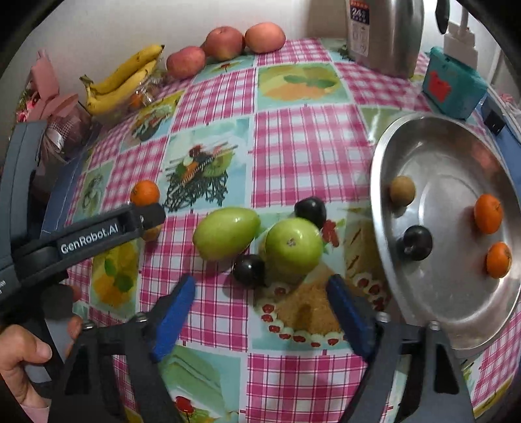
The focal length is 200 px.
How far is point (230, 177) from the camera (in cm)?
18.9
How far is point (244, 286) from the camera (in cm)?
15.6
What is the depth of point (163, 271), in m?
0.177
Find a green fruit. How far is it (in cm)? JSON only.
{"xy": [228, 229], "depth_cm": 13.8}
